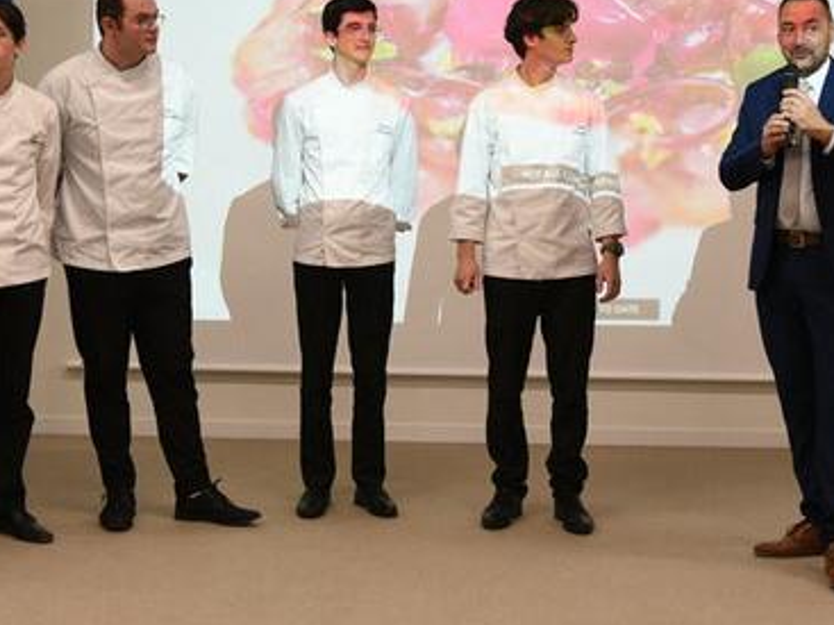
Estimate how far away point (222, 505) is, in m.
5.412
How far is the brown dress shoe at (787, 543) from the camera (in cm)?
516.0
